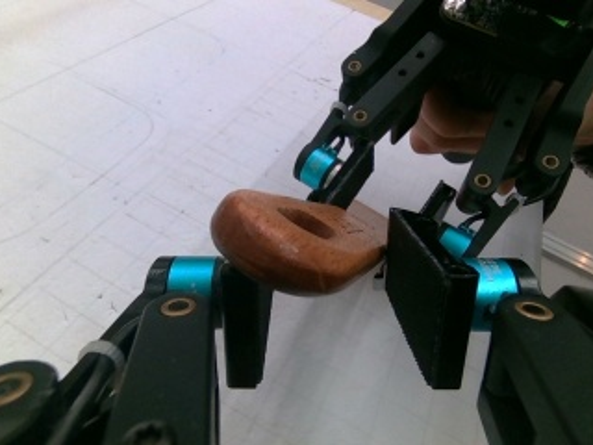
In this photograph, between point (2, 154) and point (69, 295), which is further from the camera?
point (2, 154)

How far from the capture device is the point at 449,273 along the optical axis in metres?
0.072

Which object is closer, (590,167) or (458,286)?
(458,286)

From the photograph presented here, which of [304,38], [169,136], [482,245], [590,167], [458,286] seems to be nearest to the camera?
[458,286]

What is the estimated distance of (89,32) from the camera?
13.61 inches

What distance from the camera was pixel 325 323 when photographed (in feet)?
0.693

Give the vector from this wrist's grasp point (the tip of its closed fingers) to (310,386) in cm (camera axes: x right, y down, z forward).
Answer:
(-0.2, 7.0, 7.5)

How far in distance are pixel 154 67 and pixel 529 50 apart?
0.281m

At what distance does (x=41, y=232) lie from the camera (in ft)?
0.694

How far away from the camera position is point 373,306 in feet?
0.736

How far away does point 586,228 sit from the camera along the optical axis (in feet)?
4.520

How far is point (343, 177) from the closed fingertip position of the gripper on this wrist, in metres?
0.043

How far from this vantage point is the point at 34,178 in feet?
0.764

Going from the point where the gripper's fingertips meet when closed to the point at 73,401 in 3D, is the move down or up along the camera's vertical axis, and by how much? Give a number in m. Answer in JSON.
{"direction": "down", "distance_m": 0.017}

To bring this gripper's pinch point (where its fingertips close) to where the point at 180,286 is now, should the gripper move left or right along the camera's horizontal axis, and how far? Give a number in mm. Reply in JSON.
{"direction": "left", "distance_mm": 31}

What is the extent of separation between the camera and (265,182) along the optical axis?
0.270m

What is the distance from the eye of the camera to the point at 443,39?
0.156 m

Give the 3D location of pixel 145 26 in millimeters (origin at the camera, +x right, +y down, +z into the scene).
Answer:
(-141, -182, 371)

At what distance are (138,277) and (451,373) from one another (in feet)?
0.568

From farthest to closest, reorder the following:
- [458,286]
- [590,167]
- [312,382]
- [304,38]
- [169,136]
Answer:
[304,38]
[169,136]
[590,167]
[312,382]
[458,286]

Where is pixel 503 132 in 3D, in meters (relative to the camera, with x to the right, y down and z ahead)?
(0.072, -0.031, 0.140)

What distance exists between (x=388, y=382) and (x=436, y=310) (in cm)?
14.2

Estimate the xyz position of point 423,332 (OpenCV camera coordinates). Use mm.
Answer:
(24, 21, 76)

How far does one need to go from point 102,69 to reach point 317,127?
17.6 cm

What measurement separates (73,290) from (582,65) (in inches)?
9.22

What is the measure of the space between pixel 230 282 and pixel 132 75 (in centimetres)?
29.6
